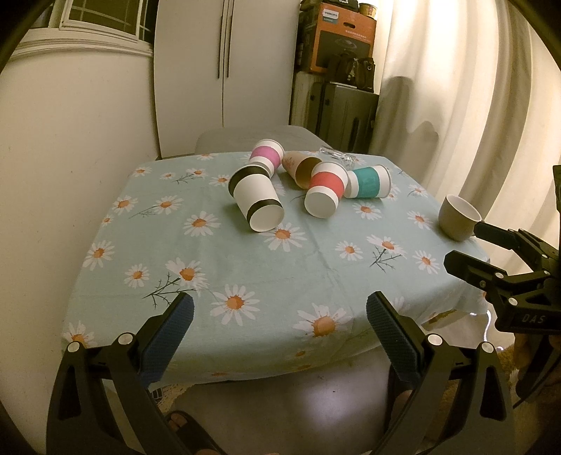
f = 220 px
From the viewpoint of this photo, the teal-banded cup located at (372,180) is 15 inches away.
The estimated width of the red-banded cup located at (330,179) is 2 inches.
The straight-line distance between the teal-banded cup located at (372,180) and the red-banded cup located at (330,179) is 4 inches.
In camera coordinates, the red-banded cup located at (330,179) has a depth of 14 inches.
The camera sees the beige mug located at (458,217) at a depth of 12 inches.
